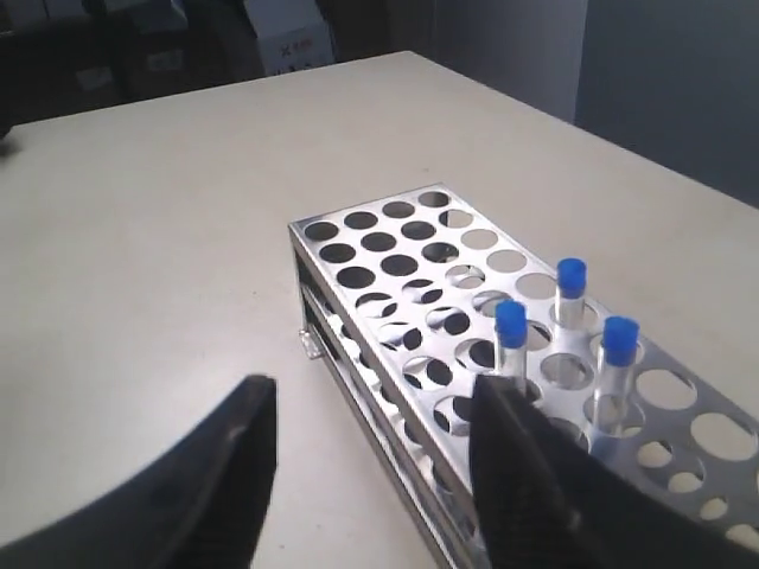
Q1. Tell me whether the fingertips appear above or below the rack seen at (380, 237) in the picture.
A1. below

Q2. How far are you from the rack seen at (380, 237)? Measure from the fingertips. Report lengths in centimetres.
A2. 22.9

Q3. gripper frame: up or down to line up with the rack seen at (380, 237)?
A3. down

